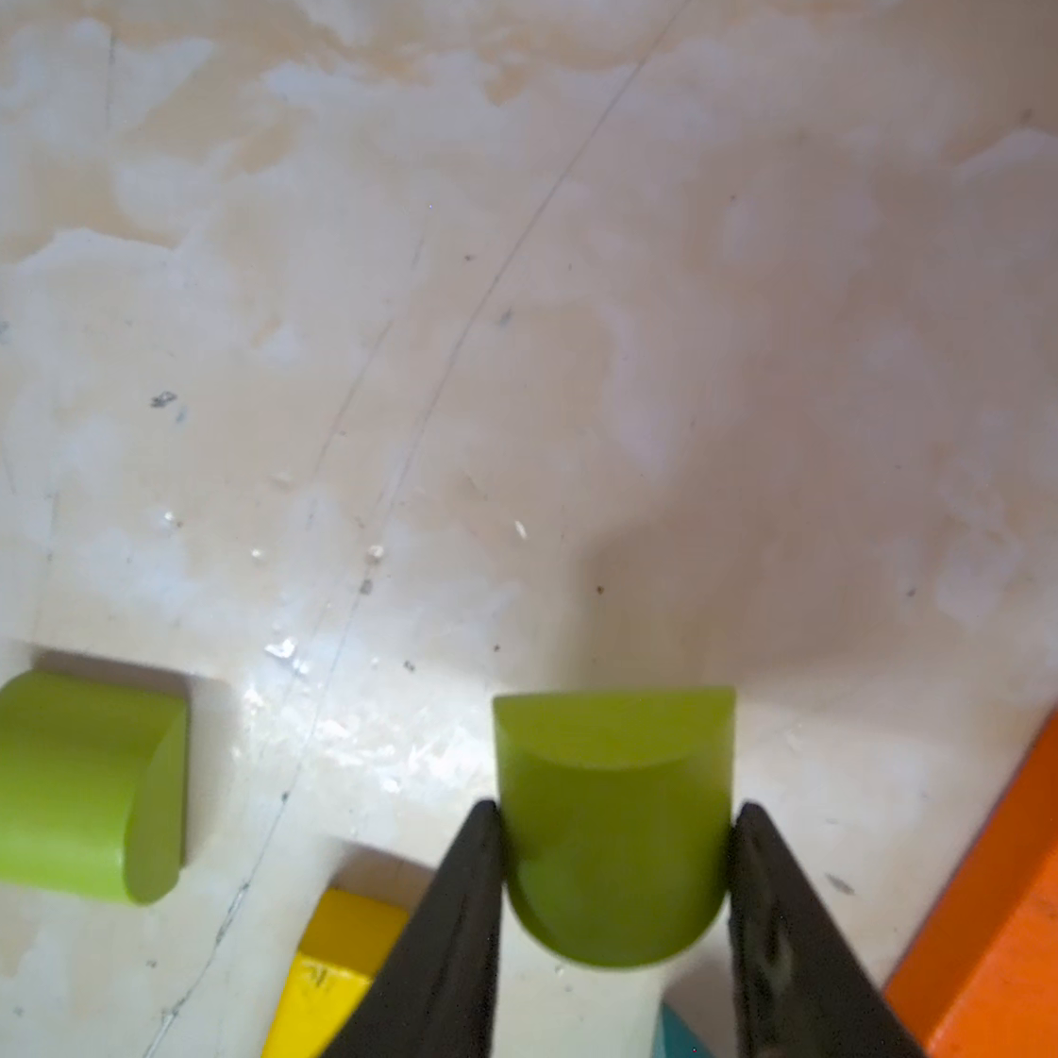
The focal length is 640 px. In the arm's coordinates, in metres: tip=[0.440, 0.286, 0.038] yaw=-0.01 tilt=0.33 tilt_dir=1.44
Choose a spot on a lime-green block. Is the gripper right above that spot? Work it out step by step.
Lime-green block: at (613, 753)
Going straight down, the gripper lands at: (593, 851)
Error right in the picture ~ 0.002 m
Error up in the picture ~ 0.018 m
Picture right, in the arm's axes = (cos(yaw), sin(yaw)) = (cos(-0.01), sin(-0.01)) = (1.000, -0.010)
Picture up, in the arm's axes = (-sin(yaw), cos(yaw)) = (0.010, 1.000)
Move = error right * picture right + error up * picture up = 0.002 * (1.000, -0.010) + 0.018 * (0.010, 1.000) = (0.002, 0.018) m
New position = tip + move = (0.440, 0.286) + (0.002, 0.018) = (0.442, 0.304) m
Distance to move = sqrt(0.002**2 + 0.018**2) = 0.018 m
Lined up (within 0.02 m)? 0.018 < 0.02, so yes
